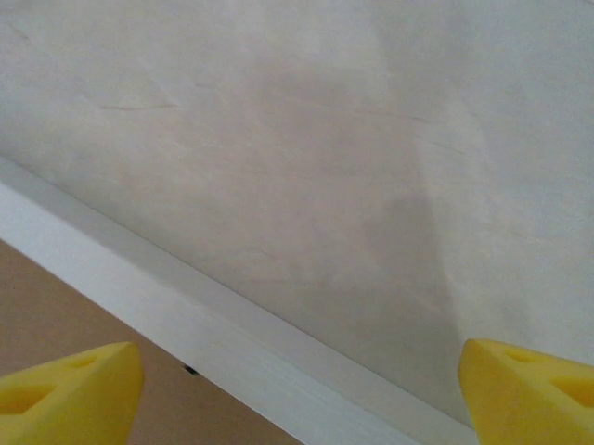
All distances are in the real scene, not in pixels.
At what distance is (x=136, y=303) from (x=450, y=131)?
0.115 m

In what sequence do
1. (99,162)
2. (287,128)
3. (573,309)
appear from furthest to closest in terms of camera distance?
(99,162), (287,128), (573,309)

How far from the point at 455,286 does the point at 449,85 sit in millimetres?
64

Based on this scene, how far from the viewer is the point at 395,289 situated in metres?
0.116

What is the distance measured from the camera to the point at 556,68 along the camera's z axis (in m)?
0.109

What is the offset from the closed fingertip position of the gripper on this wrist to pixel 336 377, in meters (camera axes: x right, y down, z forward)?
(0.011, 0.010, 0.013)

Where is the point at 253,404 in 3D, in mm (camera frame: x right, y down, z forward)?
(-11, 52, 104)

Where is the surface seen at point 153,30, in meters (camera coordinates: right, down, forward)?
(-0.057, -0.080, 0.149)

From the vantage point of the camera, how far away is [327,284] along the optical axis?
0.403ft

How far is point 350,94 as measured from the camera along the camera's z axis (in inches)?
4.94

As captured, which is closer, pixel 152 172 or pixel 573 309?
pixel 573 309

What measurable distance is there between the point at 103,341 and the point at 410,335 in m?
0.120

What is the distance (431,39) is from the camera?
0.119 meters

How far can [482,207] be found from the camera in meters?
0.111

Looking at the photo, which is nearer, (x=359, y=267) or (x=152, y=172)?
(x=359, y=267)

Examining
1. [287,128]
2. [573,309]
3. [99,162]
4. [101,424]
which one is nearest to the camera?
[101,424]

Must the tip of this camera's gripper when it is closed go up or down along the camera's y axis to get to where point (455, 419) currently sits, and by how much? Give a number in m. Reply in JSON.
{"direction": "down", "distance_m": 0.025}

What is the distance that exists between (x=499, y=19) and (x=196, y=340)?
138 millimetres

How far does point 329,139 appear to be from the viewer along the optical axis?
126mm

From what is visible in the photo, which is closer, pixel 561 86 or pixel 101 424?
pixel 101 424

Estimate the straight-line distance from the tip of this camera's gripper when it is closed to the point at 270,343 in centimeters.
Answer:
1.7

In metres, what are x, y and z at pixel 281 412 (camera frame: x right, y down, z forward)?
(-0.003, 0.053, 0.102)

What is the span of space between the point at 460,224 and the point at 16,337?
7.41 inches

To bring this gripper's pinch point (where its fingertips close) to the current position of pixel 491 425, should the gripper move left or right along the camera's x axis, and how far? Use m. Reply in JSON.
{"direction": "right", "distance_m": 0.043}

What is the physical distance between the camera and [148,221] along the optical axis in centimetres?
14.5

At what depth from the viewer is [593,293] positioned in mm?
102

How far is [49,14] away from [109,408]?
175 mm
